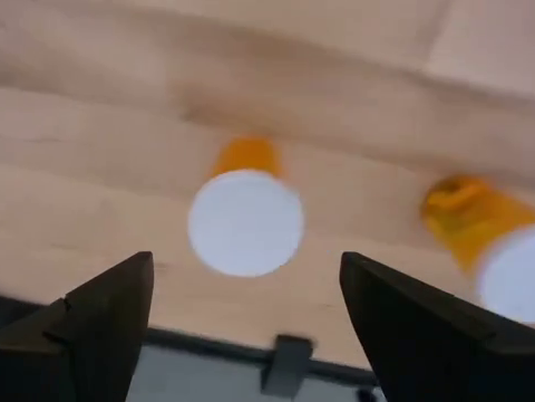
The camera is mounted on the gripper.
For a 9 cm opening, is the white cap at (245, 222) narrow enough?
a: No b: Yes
b

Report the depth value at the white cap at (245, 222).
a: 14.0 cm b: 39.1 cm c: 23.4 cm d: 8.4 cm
a

